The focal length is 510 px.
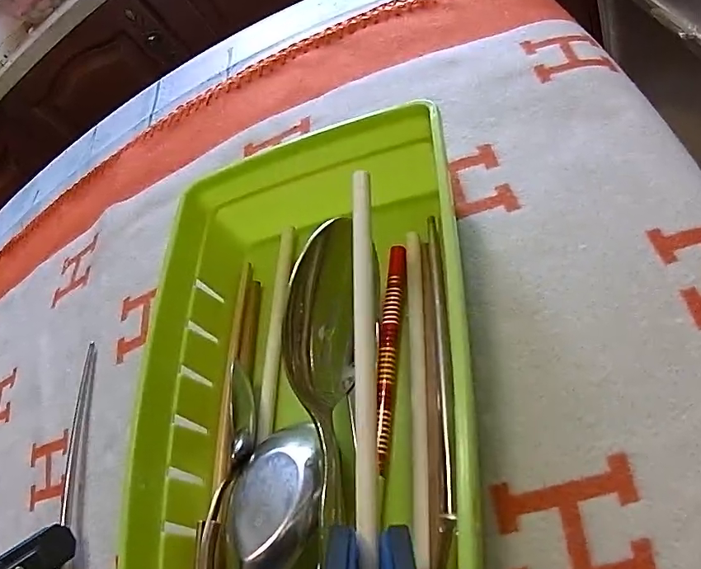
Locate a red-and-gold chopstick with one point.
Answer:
(390, 369)

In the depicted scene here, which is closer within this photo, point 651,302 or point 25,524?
point 651,302

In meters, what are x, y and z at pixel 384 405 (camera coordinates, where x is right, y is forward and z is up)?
(0.012, 0.169, -0.041)

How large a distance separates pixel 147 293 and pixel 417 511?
20.3 cm

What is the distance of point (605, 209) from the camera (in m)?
0.18

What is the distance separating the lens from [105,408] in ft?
0.81

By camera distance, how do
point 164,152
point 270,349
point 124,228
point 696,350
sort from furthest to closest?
1. point 164,152
2. point 124,228
3. point 270,349
4. point 696,350

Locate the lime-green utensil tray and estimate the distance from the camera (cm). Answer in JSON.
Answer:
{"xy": [153, 369], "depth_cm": 17.7}

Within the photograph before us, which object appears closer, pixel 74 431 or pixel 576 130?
pixel 576 130

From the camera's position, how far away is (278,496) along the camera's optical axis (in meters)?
0.15

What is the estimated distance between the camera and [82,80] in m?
0.81

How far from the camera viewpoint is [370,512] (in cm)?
11.4

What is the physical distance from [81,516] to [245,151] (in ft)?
0.76

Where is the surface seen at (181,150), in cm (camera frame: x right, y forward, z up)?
(-12.2, 35.0, 10.3)

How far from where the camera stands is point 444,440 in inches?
6.04

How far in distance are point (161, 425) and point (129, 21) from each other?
2.791 feet

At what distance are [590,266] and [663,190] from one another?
5.2cm

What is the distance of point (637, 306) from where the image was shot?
15.7 cm

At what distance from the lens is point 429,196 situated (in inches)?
8.58
